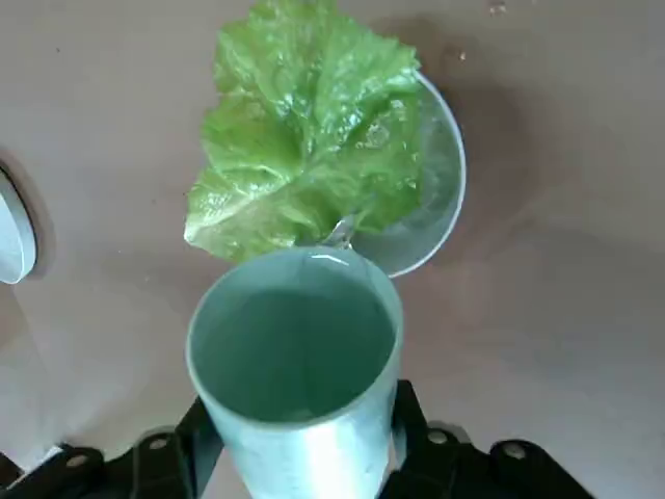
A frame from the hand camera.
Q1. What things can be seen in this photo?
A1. A leaf of lettuce, a round whitish dish under it, a pale green cup, part of another pale round item at the left edge, and black gripper parts on a plain surface.

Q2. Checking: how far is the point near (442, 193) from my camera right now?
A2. About 19.4 cm.

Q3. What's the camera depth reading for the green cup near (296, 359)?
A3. About 17.2 cm.

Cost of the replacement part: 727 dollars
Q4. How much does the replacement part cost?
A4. 727 dollars

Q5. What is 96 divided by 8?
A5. 12

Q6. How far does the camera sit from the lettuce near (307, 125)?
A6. About 20.5 cm.

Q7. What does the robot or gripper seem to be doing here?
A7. It seems to be holding a cup and pouring water over a lettuce leaf in a dish.

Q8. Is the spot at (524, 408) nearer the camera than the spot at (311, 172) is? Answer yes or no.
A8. No.

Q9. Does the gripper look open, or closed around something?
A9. Closed around a cup

